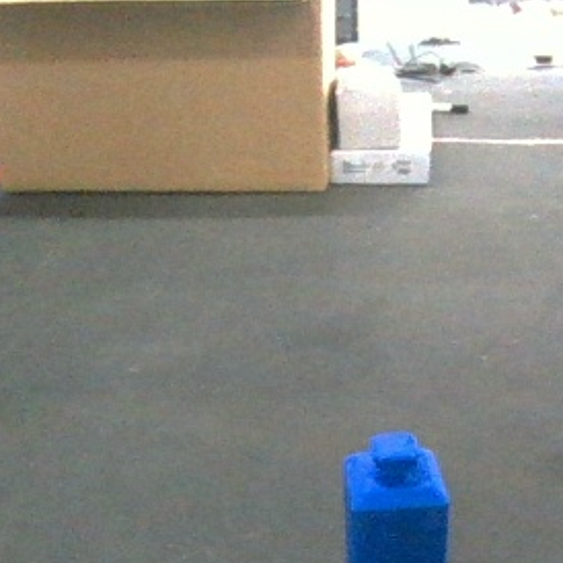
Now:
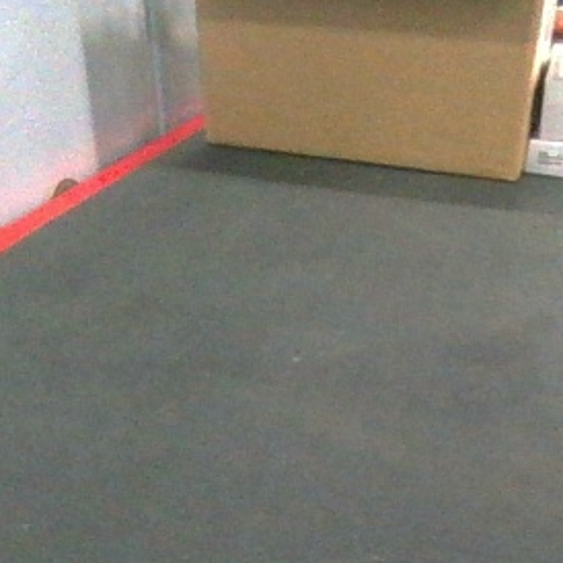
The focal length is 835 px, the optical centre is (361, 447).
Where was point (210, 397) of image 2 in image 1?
[46, 417]
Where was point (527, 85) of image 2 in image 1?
[319, 96]
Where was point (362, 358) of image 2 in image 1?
[202, 359]
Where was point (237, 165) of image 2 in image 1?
[37, 207]
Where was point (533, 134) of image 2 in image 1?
[333, 146]
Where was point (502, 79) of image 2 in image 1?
[294, 92]
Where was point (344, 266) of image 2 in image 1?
[167, 282]
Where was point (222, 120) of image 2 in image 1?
[14, 165]
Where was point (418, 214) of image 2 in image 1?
[233, 229]
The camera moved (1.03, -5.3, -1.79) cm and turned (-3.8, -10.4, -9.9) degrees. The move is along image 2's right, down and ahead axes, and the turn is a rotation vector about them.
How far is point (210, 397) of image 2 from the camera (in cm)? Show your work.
Same point in image 1: (46, 417)
Lens distortion: small
Corrected for the turn = (46, 417) rotated by (3.8, 10.4, 9.9) degrees = (222, 325)
Parallax in y = 325 - 397 = -72 px
Pixels from centre = 325 - 447 = -122 px
Depth = (focal length * move down - pixels from centre * move ahead) / parallax = (835 * (-5.3) - (-122) * (-1.79)) / (-72) = (-4425.5 - 218.38) / (-72) = -4643.88 / (-72) = 64.5 cm
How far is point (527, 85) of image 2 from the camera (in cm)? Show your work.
Same point in image 1: (319, 96)
Lens distortion: small
Corrected for the turn = (319, 96) rotated by (3.8, 10.4, 9.9) degrees = (541, 35)
Parallax in y = 35 - 85 = -50 px
Pixels from centre = 35 - 447 = -412 px
Depth = (focal length * move down - pixels from centre * move ahead) / parallax = (835 * (-5.3) - (-412) * (-1.79)) / (-50) = (-4425.5 - 737.48) / (-50) = -5162.98 / (-50) = 103.3 cm
